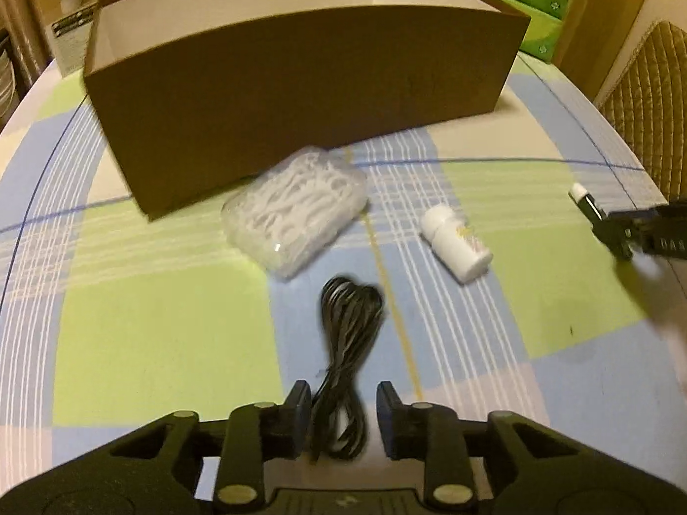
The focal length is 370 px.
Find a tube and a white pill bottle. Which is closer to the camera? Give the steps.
Tube: at (586, 200), depth ~ 25.5 cm
White pill bottle: at (456, 243), depth ~ 20.8 cm
Depths: 20.8 < 25.5
Closer to the camera: white pill bottle
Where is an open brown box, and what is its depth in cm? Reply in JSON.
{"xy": [304, 90], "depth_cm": 20.5}
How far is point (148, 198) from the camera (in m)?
0.213
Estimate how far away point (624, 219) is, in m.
0.216
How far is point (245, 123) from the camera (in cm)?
20.6
